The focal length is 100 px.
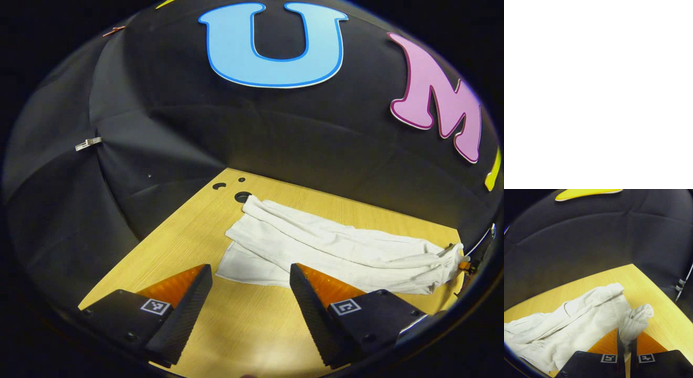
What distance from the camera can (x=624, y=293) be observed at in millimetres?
237

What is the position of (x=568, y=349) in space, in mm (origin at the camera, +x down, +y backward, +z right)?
(136, -136, -70)

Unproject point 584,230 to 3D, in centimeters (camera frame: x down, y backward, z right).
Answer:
(-15.6, -21.4, -4.7)

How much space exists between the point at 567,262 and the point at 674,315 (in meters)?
0.330

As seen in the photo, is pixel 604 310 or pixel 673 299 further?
pixel 673 299

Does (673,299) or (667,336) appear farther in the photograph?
(673,299)

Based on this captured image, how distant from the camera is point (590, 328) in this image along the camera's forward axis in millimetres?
166

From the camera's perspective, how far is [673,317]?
5.20 inches

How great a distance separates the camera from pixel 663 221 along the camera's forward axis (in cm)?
18.6

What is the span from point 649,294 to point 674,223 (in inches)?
11.48

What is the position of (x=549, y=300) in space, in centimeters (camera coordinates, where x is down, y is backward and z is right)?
(6.6, -31.6, -19.0)

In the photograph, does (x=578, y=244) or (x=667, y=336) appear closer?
(x=667, y=336)

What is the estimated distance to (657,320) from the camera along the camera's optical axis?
145mm

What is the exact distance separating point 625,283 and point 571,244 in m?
0.203

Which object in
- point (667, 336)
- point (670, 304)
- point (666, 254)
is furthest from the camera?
point (666, 254)

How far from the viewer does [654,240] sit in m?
0.249

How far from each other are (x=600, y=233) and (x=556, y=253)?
0.452 feet

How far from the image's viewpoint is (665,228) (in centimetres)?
20.3

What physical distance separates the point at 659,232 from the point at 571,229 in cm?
26.7

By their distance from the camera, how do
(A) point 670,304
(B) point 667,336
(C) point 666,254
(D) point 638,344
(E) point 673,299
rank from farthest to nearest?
(E) point 673,299, (C) point 666,254, (A) point 670,304, (B) point 667,336, (D) point 638,344

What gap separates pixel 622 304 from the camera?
0.195 metres

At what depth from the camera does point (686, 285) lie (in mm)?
284

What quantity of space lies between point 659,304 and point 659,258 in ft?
0.759
